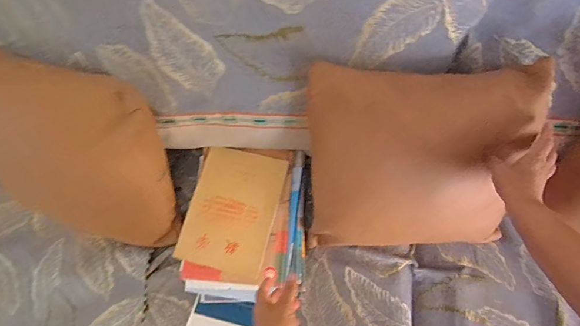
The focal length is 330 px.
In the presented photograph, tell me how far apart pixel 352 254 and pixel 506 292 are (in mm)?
341

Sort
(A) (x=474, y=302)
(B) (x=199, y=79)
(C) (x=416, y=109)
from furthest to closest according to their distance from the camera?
1. (A) (x=474, y=302)
2. (B) (x=199, y=79)
3. (C) (x=416, y=109)

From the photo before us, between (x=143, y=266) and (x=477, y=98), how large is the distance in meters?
0.751

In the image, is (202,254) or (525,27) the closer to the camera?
(525,27)

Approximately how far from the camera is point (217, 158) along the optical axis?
770 millimetres

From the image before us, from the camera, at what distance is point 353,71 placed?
0.532 metres

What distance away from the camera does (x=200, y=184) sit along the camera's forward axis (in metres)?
0.753

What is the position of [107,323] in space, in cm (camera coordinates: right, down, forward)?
(-39.3, 34.9, 73.3)

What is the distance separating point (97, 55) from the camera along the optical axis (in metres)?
0.612

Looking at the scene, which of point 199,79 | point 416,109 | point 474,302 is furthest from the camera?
point 474,302

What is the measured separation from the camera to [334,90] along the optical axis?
53.2 cm

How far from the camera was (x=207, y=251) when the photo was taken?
2.317 feet

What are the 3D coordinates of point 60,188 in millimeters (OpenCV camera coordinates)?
(-476, 53, 707)

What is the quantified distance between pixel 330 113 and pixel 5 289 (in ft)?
2.773

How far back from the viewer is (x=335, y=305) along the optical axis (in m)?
0.716

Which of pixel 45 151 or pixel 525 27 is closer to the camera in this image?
pixel 525 27

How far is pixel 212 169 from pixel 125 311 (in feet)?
1.181

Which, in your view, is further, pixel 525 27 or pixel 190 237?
pixel 190 237

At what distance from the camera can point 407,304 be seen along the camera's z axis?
2.337 feet

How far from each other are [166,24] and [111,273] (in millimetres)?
549

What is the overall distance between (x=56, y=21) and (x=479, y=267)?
0.964 m

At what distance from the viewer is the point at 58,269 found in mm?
777

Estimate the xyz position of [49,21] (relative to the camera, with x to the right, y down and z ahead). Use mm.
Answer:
(-417, -247, 592)
